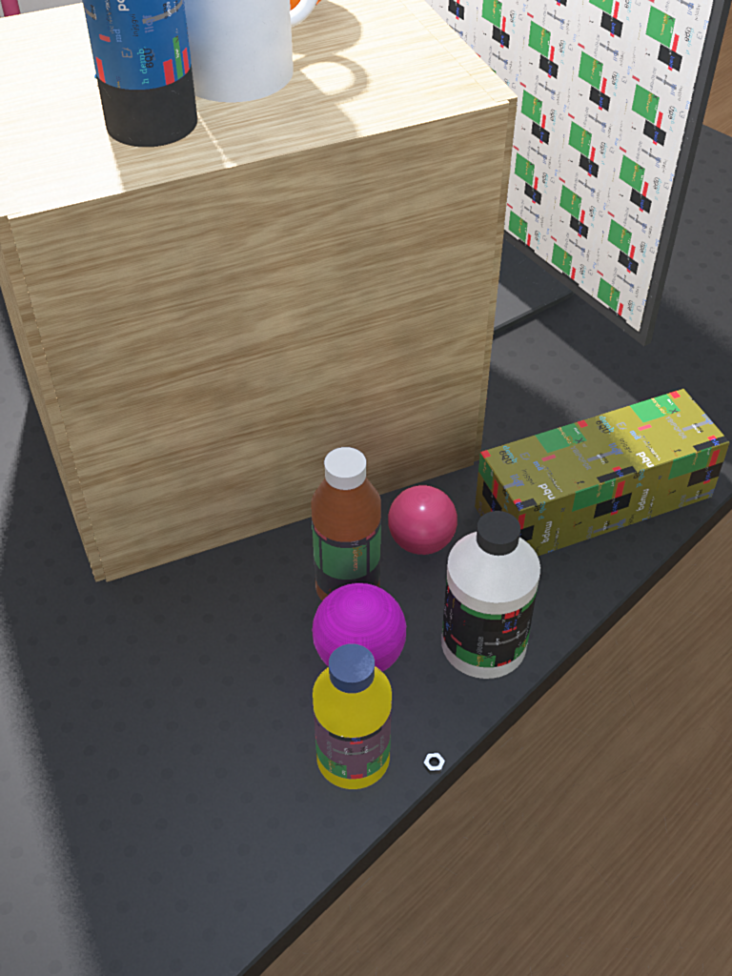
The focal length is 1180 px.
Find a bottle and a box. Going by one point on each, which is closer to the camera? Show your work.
Bottle: pixel (490, 598), depth ≈ 82.8 cm
Box: pixel (603, 471), depth ≈ 95.0 cm
Depths: 82.8 < 95.0
Closer to the camera: bottle
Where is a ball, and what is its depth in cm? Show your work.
Position in the image: (422, 519)
Edges: (411, 487), (433, 552)
Size in the image = √((433 - 411)² + (552 - 487)²) = 69 px
Physical size ≈ 5.5 cm
Depth = focal length · physical size / size in the image = 1180 · 5.5 / 69 = 94.1 cm
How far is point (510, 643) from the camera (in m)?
0.872
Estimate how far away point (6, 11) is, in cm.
197.9
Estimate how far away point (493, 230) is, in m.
0.861
